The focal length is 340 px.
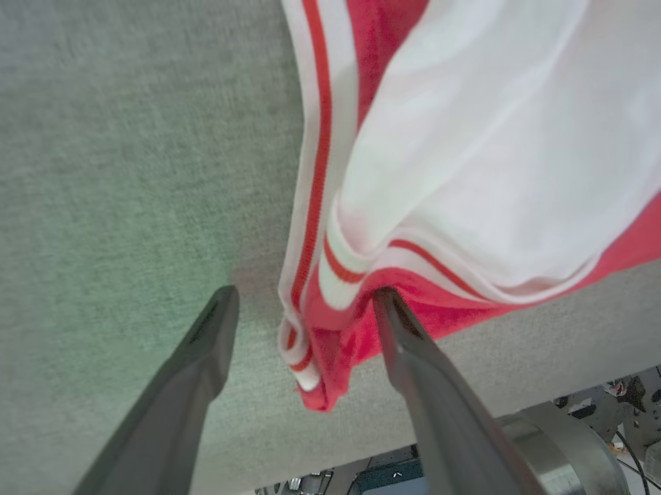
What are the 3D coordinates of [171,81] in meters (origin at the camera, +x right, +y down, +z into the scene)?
(-0.046, -0.048, 0.093)

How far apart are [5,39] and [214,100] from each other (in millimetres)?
60

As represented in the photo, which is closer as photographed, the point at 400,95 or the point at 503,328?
the point at 400,95

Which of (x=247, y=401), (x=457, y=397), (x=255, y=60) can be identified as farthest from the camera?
(x=247, y=401)

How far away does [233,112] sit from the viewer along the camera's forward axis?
0.324 ft

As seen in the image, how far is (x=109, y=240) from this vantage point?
0.347 ft

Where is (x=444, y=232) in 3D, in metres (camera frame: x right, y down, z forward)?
(0.033, -0.004, 0.101)

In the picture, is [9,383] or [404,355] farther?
[9,383]

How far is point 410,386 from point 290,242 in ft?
0.184

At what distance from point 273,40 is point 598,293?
6.47 inches

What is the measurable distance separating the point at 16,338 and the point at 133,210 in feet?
0.220

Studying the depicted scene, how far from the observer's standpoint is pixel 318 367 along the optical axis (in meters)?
0.119

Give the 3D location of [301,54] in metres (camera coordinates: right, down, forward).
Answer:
(-0.008, -0.051, 0.087)

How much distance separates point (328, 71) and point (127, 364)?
125 millimetres

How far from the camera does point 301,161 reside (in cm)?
9.9

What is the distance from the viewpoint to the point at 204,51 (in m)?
0.092

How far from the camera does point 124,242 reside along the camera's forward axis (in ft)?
0.351

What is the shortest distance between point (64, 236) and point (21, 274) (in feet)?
0.069

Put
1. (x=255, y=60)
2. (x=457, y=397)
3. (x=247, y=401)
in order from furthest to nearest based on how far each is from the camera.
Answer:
(x=247, y=401) > (x=255, y=60) > (x=457, y=397)

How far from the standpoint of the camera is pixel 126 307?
0.116 m

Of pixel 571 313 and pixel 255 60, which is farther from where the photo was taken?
pixel 571 313

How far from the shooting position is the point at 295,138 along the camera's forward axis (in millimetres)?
104

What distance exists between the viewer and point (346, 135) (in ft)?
0.301
